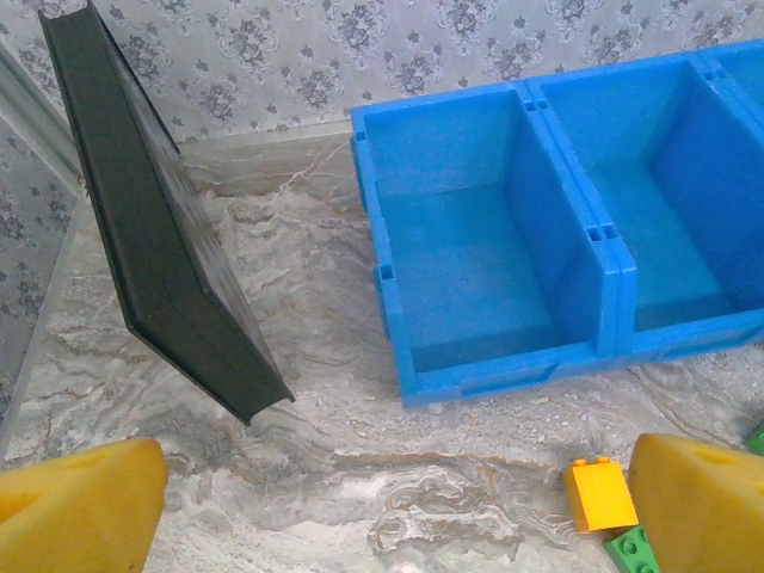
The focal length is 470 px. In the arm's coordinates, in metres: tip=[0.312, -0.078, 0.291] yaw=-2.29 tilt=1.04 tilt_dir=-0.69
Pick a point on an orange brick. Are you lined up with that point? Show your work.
Orange brick: pixel (599, 493)
Going straight down, the gripper lands at: (419, 558)
Gap right in the picture ≈ 0.120 m
Gap up in the picture ≈ 0.035 m
Picture right, in the arm's axes = (cos(yaw), sin(yaw)) = (cos(-2.29), sin(-2.29)) = (-0.659, -0.752)
Picture up, in the arm's axes = (-sin(yaw), cos(yaw)) = (0.752, -0.659)
Move = gap right × picture right + gap up × picture up = 0.120 × (-0.659, -0.752) + 0.035 × (0.752, -0.659) = (-0.053, -0.113) m
New position = tip + move = (0.312, -0.078) + (-0.053, -0.113) = (0.259, -0.191) m
Length of the move = √((-0.053)² + (-0.113)²) = 0.125 m
Lined up (within 0.02 m)? 0.125 ≥ 0.02, so no
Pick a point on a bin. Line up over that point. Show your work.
Bin: pixel (500, 239)
Going straight down, the gripper lands at: (419, 558)
Gap right in the picture ≈ 0.087 m
Gap up in the picture ≈ 0.265 m
Picture right, in the arm's axes = (cos(yaw), sin(yaw)) = (cos(-2.29), sin(-2.29)) = (-0.659, -0.752)
Picture up, in the arm's axes = (-sin(yaw), cos(yaw)) = (0.752, -0.659)
Move = gap right × picture right + gap up × picture up = 0.087 × (-0.659, -0.752) + 0.265 × (0.752, -0.659) = (0.142, -0.240) m
New position = tip + move = (0.312, -0.078) + (0.142, -0.240) = (0.454, -0.318) m
Length of the move = √(0.142² + (-0.240)²) = 0.279 m
Lined up already (within 0.02 m)? 0.279 ≥ 0.02, so no
